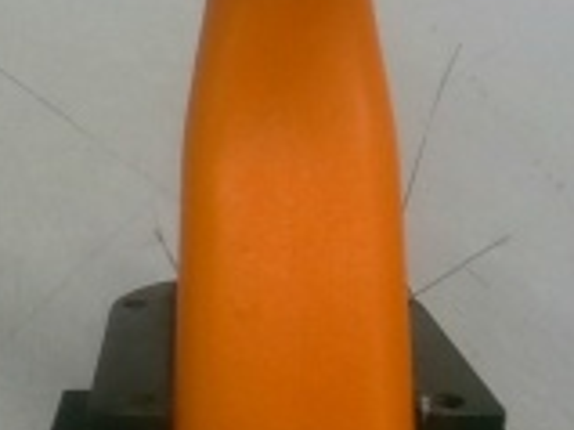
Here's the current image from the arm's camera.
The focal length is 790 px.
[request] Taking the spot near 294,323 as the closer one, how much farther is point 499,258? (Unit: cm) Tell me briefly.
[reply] That's about 14 cm.
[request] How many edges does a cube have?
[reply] A cube has 12 edges.
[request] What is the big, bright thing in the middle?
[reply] A smooth orange object, possibly a handle
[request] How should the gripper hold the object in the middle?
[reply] Gently but firmly, by both sides
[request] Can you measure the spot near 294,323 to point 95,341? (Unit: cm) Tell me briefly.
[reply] Around 13 cm.
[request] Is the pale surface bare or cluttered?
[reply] Mostly bare, with thin dark lines
